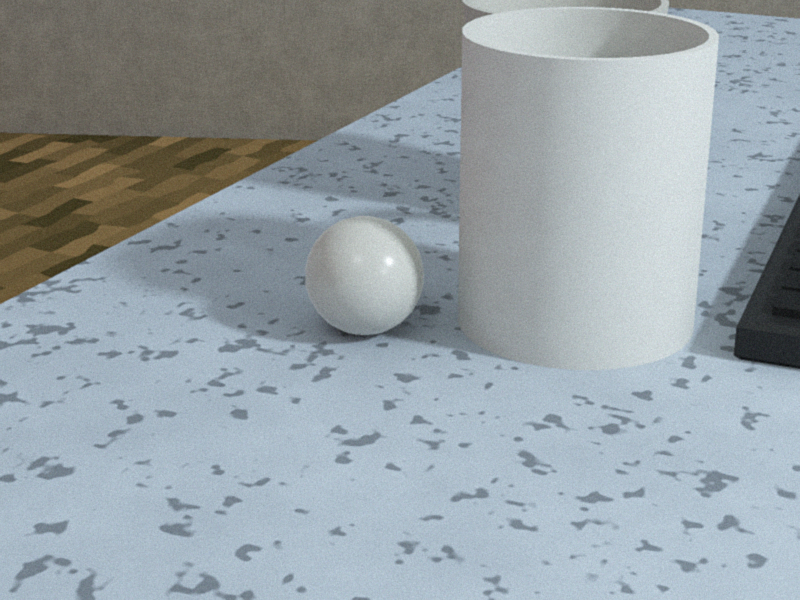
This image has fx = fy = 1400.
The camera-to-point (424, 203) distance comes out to sixty centimetres.
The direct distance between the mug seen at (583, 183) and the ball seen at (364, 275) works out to eight centimetres.
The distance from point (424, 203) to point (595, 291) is eighteen centimetres.
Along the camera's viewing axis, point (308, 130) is three hundred fifty-four centimetres out.
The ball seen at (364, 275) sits forty-five centimetres from the camera.
